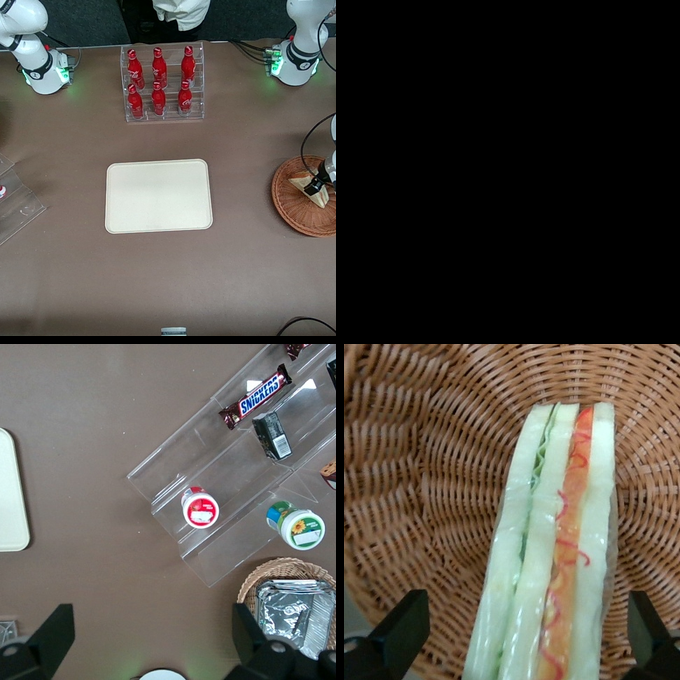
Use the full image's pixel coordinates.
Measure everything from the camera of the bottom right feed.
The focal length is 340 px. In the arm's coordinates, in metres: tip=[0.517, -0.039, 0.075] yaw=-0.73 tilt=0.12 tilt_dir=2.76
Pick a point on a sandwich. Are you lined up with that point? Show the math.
Sandwich: pixel (554, 552)
Going straight down, the gripper lands at: (531, 595)
Gap right in the image ≈ 0.013 m
Gap up in the image ≈ 0.029 m
Image right, in the arm's axes = (cos(yaw), sin(yaw)) = (cos(-0.73), sin(-0.73)) = (0.745, -0.667)
Image up, in the arm's axes = (-sin(yaw), cos(yaw)) = (0.667, 0.745)
Move = gap right × image right + gap up × image up = 0.013 × (0.745, -0.667) + 0.029 × (0.667, 0.745) = (0.029, 0.013) m
New position = tip + move = (0.517, -0.039) + (0.029, 0.013) = (0.546, -0.026) m
Distance to move = √(0.029² + 0.013²) = 0.032 m
Lined up (within 0.02 m)? 0.032 ≥ 0.02, so no
